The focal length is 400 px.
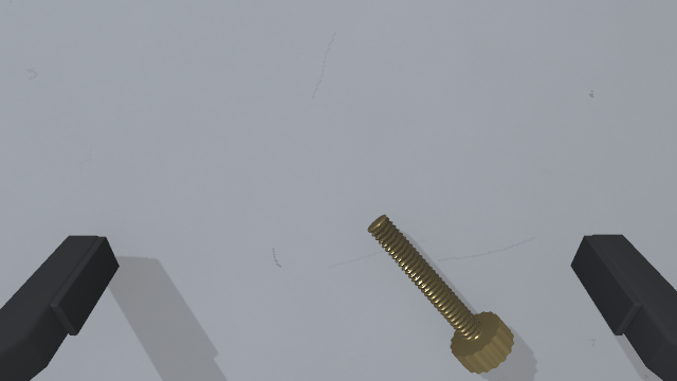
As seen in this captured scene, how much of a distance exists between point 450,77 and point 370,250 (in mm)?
48

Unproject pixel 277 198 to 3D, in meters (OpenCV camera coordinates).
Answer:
(-0.015, 0.002, 0.101)

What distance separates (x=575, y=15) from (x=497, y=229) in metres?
0.06

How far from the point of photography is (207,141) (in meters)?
0.10

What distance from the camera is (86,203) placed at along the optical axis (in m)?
0.10

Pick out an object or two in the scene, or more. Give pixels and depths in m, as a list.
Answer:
- bolt (475, 336): 0.096 m

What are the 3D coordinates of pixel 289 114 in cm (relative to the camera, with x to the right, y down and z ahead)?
(-1.2, -1.9, 10.0)

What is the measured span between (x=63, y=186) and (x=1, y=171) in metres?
0.01

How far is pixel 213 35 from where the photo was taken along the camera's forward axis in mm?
98

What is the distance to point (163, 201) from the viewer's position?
99 mm

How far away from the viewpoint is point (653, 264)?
0.11 m

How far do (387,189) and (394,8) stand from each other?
0.04 metres

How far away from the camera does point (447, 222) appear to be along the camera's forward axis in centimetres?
10.4

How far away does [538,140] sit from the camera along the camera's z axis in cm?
10.5

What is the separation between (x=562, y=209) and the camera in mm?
107
